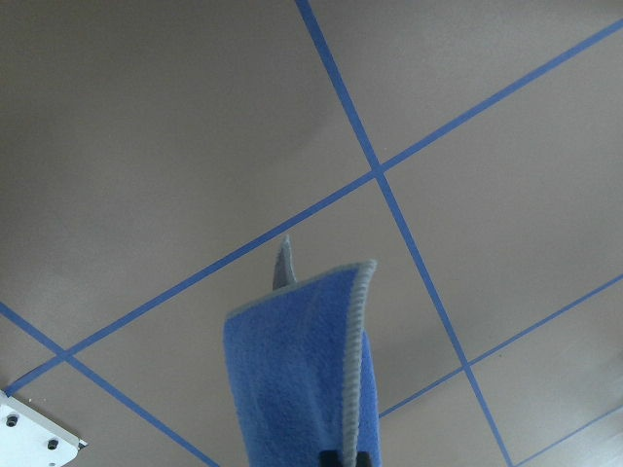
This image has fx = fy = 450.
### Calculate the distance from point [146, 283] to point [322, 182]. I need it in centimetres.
21.4 cm

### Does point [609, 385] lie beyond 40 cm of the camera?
Yes

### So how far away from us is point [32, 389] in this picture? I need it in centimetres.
50.6 cm

